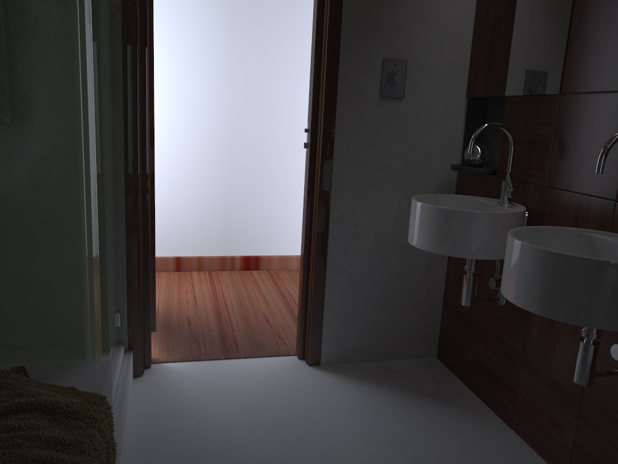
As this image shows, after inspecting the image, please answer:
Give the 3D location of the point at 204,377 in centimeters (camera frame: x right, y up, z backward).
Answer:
(-46, -64, -237)

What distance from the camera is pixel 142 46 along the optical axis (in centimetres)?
213

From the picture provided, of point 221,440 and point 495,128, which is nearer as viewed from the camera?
point 221,440

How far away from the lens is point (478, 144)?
2.29m

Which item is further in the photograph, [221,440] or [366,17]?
[366,17]

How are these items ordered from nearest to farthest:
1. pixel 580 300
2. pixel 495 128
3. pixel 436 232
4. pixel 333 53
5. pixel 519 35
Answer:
pixel 580 300
pixel 436 232
pixel 519 35
pixel 333 53
pixel 495 128

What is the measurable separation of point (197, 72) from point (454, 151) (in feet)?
6.45

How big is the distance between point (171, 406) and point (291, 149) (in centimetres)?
223

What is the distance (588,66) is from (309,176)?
1.17 meters

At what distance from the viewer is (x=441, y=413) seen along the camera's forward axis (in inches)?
85.8

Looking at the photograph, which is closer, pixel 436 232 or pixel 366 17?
pixel 436 232

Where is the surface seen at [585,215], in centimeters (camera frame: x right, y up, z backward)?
(88, 5, -172)

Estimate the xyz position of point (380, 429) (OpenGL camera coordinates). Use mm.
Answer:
(273, -754, -2041)

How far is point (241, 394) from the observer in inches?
88.2

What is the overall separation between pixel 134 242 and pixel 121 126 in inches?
18.5

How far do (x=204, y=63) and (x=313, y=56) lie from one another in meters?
1.54

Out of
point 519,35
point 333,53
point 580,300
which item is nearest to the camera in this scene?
point 580,300

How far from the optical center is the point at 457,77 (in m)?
2.39

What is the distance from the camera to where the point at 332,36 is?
222 cm

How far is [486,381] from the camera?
2.26 metres

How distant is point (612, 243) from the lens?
151 cm

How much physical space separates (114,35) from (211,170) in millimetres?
1783

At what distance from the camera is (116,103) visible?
2.08 m
